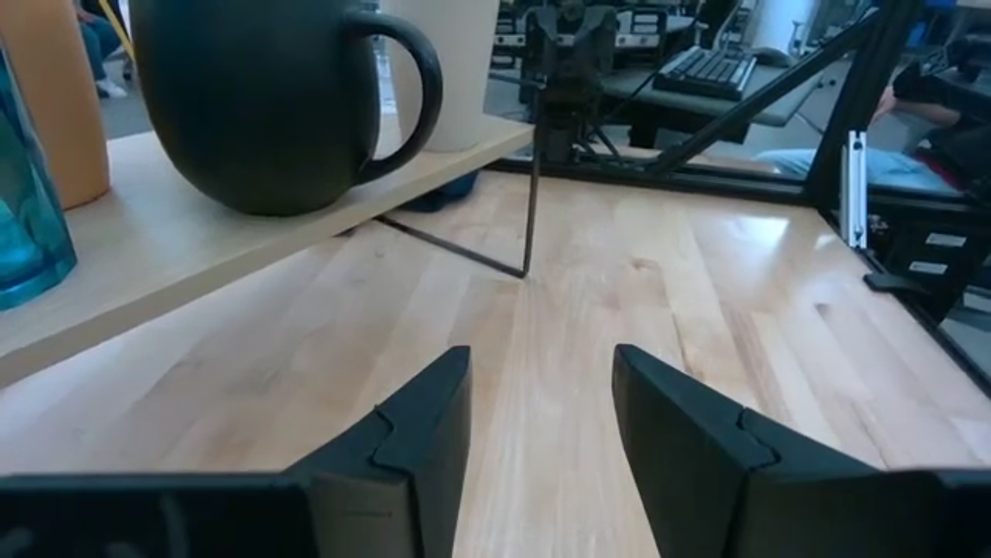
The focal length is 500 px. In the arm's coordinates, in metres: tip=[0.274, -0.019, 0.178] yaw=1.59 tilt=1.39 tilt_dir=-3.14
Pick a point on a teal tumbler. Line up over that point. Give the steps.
Teal tumbler: at (36, 242)
Spot straight below the gripper: below the picture
Error right in the picture ~ -0.180 m
Error up in the picture ~ 0.079 m
Picture right, in the arm's axes = (cos(yaw), sin(yaw)) = (cos(1.59), sin(1.59)) = (-0.019, 1.000)
Picture up, in the arm's axes = (-sin(yaw), cos(yaw)) = (-1.000, -0.019)
Move = error right * picture right + error up * picture up = -0.180 * (-0.019, 1.000) + 0.079 * (-1.000, -0.019) = (-0.076, -0.182) m
New position = tip + move = (0.274, -0.019) + (-0.076, -0.182) = (0.198, -0.201) m
Distance to move = sqrt((-0.076)**2 + (-0.182)**2) = 0.197 m
Lined up to begin with (within 0.02 m)? 0.197 >= 0.02, so no
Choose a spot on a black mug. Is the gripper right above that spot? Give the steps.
Black mug: at (259, 76)
Spot straight below the gripper: below the picture
Error right in the picture ~ -0.109 m
Error up in the picture ~ 0.126 m
Picture right, in the arm's axes = (cos(yaw), sin(yaw)) = (cos(1.59), sin(1.59)) = (-0.019, 1.000)
Picture up, in the arm's axes = (-sin(yaw), cos(yaw)) = (-1.000, -0.019)
Move = error right * picture right + error up * picture up = -0.109 * (-0.019, 1.000) + 0.126 * (-1.000, -0.019) = (-0.124, -0.111) m
New position = tip + move = (0.274, -0.019) + (-0.124, -0.111) = (0.150, -0.130) m
Distance to move = sqrt((-0.124)**2 + (-0.111)**2) = 0.166 m
Lined up (within 0.02 m)? 0.166 >= 0.02, so no
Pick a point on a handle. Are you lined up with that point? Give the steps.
Handle: at (366, 24)
Spot straight below the gripper: below the picture
Error right in the picture ~ -0.072 m
Error up in the picture ~ 0.153 m
Picture right, in the arm's axes = (cos(yaw), sin(yaw)) = (cos(1.59), sin(1.59)) = (-0.019, 1.000)
Picture up, in the arm's axes = (-sin(yaw), cos(yaw)) = (-1.000, -0.019)
Move = error right * picture right + error up * picture up = -0.072 * (-0.019, 1.000) + 0.153 * (-1.000, -0.019) = (-0.152, -0.075) m
New position = tip + move = (0.274, -0.019) + (-0.152, -0.075) = (0.122, -0.094) m
Distance to move = sqrt((-0.152)**2 + (-0.075)**2) = 0.169 m
Lined up (within 0.02 m)? 0.169 >= 0.02, so no
